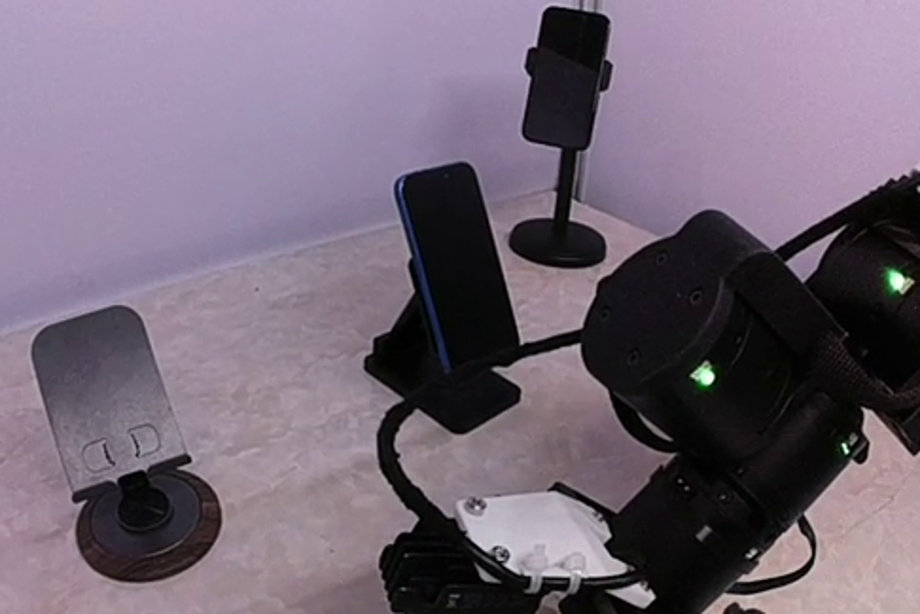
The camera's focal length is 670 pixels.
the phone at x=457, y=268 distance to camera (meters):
0.46
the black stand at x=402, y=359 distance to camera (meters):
0.53
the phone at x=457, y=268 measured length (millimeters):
134
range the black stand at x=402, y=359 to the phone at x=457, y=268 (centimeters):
11
